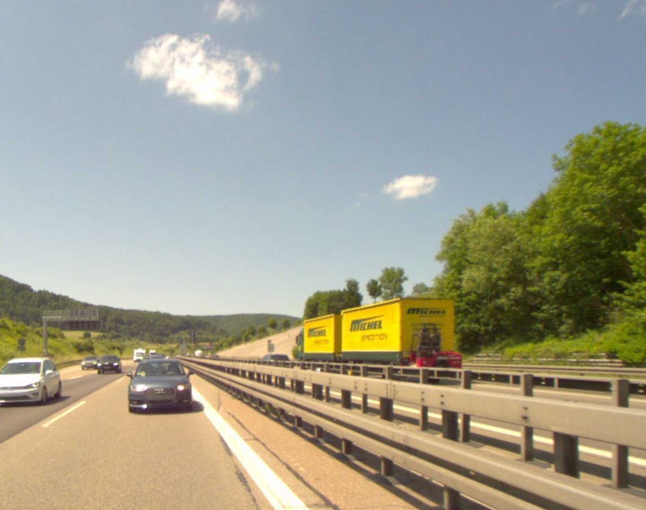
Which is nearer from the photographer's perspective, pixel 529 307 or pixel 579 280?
pixel 579 280

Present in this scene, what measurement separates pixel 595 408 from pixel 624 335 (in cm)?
2686

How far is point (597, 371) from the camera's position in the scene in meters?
27.2

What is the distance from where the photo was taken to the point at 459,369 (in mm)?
23031

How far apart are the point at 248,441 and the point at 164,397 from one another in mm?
4676

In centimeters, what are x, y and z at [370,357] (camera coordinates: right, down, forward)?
(213, 548, 2882)

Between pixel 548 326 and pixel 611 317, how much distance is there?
11.0 ft

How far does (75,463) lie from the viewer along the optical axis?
6.75m

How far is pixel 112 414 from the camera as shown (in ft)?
41.8

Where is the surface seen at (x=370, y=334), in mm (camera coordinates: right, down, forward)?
(2113, 4304, 29213)

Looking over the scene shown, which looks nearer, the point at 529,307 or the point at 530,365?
the point at 530,365

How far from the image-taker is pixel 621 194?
34279mm

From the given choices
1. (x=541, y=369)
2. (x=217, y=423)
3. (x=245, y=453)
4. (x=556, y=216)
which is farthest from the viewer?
(x=556, y=216)

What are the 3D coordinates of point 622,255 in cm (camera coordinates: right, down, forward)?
(1553, 63, 3579)

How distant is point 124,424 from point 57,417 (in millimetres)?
2754

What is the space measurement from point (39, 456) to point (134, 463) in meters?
1.90

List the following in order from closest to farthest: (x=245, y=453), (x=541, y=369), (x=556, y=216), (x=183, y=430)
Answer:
(x=245, y=453)
(x=183, y=430)
(x=541, y=369)
(x=556, y=216)

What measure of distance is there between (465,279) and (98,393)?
1063 inches

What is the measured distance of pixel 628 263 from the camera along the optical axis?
3556 centimetres

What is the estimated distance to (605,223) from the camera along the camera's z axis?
3886cm

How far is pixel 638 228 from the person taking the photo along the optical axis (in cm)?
3840

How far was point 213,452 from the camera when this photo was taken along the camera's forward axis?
782 cm
